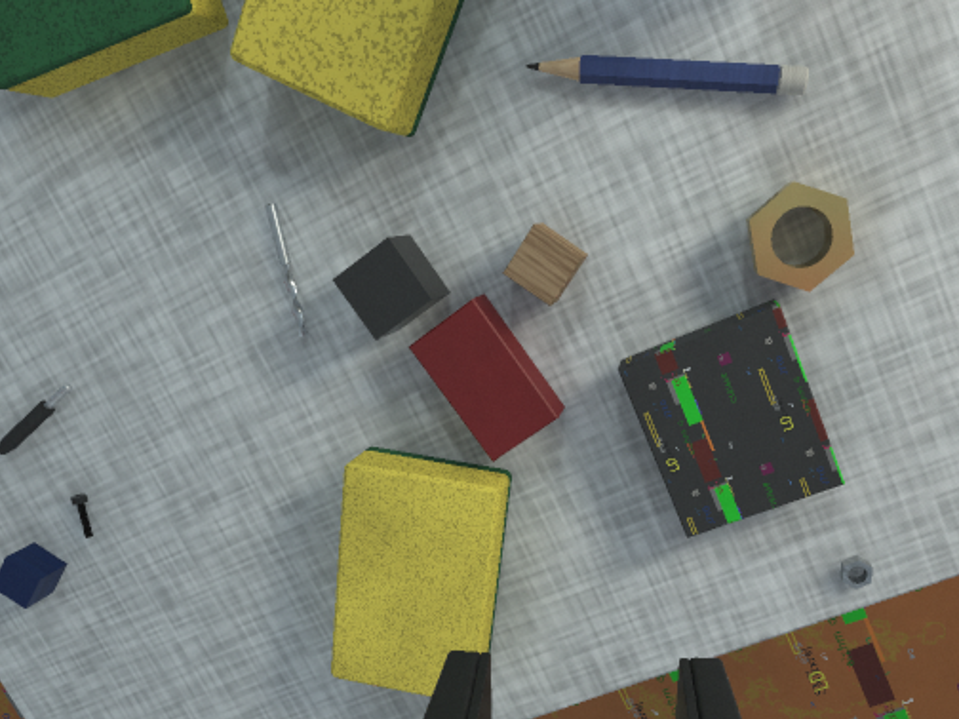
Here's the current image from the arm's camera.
* **fingertip-to-cube @ <545, 263> lateral offset:** left: 2.0 centimeters
* **shift to point the jaws at the block @ <391, 286>:** left: 8.5 centimeters; up: 1.7 centimeters
* **side offset from the gripper to the nut @ <857, 581>:** right: 12.5 centimeters
* **left or right from the gripper to the sponge @ <415, 565>:** left
* **Camera frame vertical offset sign from the gripper's centerline for the cube @ <545, 263>:** up
* **the nut @ <832, 240> height off gripper centerline, wrist view:** up: 3.8 centimeters
* **wrist-cam end effector alignment to the pencil:** right: 3.4 centimeters; up: 9.9 centimeters
* **end effector line-up move for point <868, 253>:** right: 11.7 centimeters; up: 3.0 centimeters
